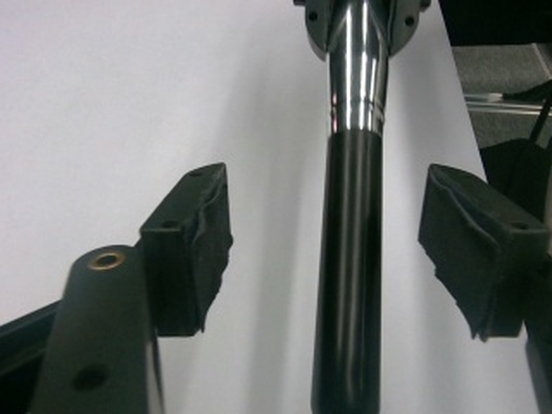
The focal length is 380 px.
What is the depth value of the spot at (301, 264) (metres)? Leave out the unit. 0.203
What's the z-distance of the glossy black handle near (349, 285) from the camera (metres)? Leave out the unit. 0.091
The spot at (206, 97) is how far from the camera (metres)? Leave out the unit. 0.303
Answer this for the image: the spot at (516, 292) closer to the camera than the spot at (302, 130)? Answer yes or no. yes
